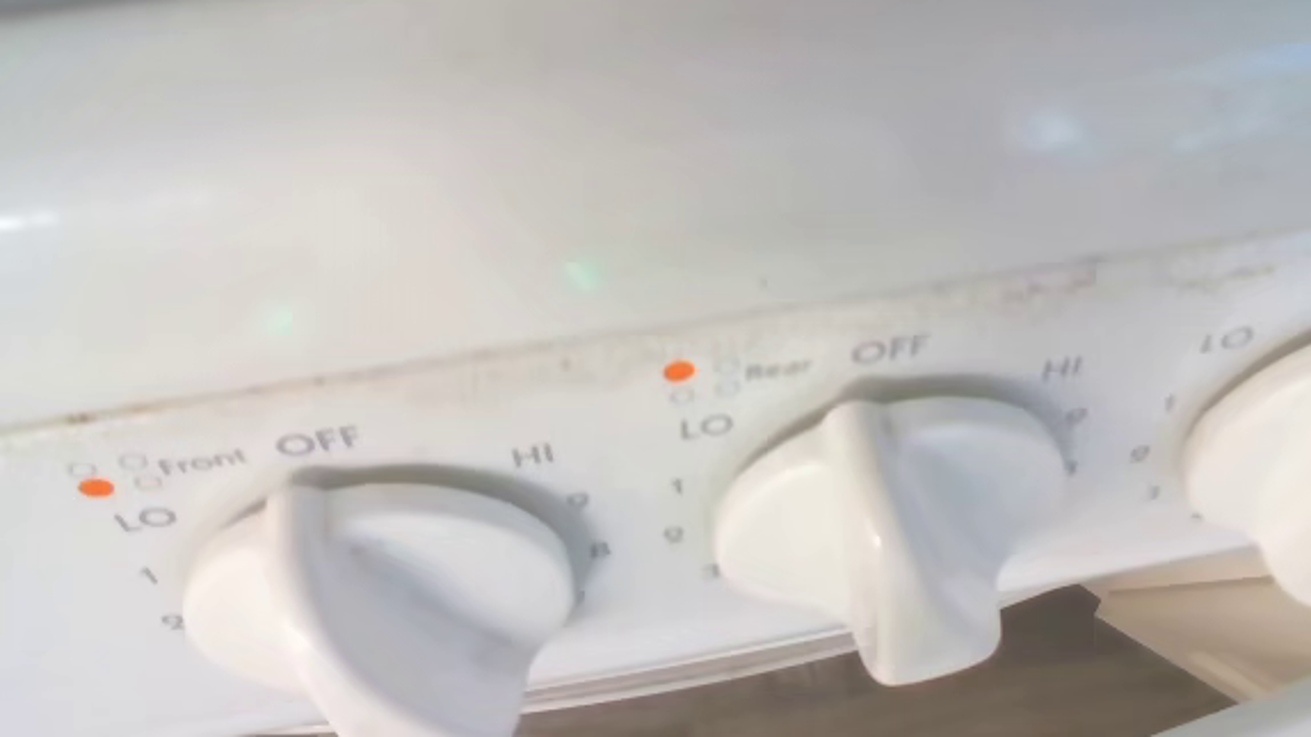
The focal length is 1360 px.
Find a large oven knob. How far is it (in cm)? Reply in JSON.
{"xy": [393, 603], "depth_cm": 17.1}
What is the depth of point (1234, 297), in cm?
17.4
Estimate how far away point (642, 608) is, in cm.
21.2
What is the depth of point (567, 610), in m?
0.192
